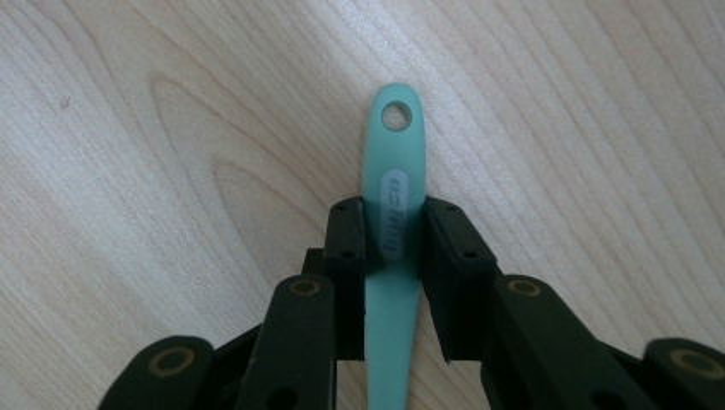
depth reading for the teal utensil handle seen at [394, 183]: 9 centimeters
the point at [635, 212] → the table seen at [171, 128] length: 14 centimeters
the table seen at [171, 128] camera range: 10 centimeters
